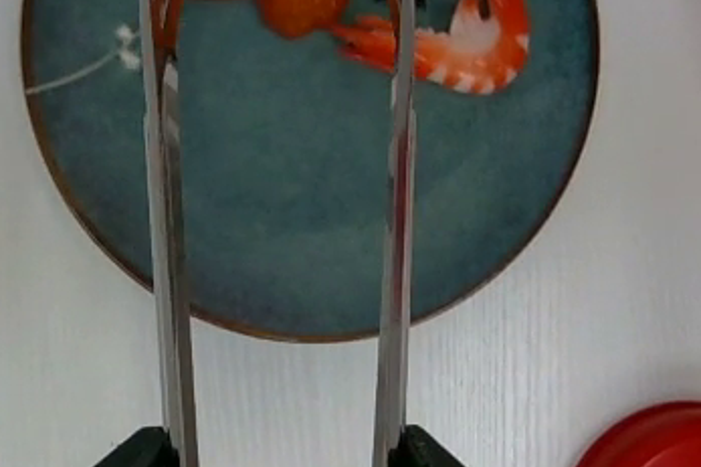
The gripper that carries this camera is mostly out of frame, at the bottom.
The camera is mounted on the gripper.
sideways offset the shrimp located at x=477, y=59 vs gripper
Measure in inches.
2.9 inches to the right
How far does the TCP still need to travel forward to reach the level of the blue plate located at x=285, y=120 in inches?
7.1 inches
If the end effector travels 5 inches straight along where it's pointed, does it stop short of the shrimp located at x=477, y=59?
yes
